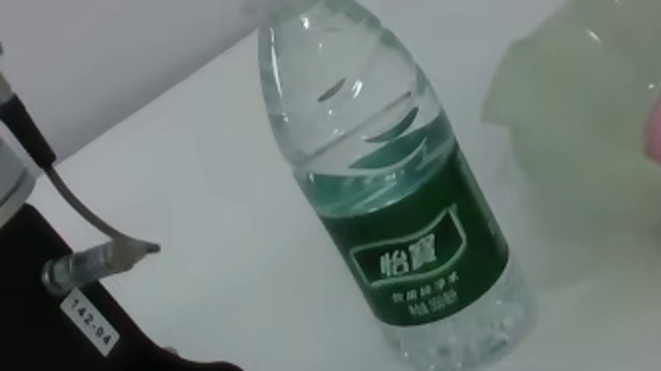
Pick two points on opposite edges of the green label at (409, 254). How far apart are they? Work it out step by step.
True size ≈ 5.4 cm
Endpoints: (358, 281), (489, 214)
Size in the image = √((489 − 358)² + (281 − 214)²) = 147 px
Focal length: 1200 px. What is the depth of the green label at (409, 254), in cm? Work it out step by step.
Distance from the camera = focal length × true size ÷ size in the image = 1200 × 5.4 ÷ 147 = 44.1 cm
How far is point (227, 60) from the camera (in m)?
0.891
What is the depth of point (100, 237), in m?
0.723
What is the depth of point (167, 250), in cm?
66.7
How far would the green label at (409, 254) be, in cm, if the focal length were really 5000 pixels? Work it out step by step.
Distance from the camera = focal length × true size ÷ size in the image = 5000 × 5.4 ÷ 147 = 183.7 cm
